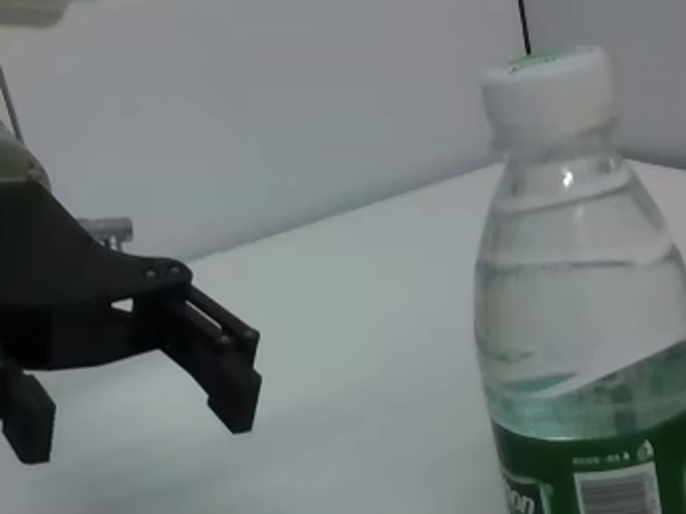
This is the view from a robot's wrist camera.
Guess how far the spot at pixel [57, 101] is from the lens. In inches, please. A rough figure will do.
33 in

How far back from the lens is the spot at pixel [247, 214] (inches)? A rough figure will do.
36 in

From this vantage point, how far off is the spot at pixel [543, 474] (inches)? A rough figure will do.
13 in

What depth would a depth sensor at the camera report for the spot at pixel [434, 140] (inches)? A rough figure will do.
38 in

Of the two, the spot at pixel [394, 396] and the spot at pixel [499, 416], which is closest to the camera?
the spot at pixel [499, 416]

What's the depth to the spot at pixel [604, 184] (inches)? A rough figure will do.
13 in

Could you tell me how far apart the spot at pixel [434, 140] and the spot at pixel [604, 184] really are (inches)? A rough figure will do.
25 in

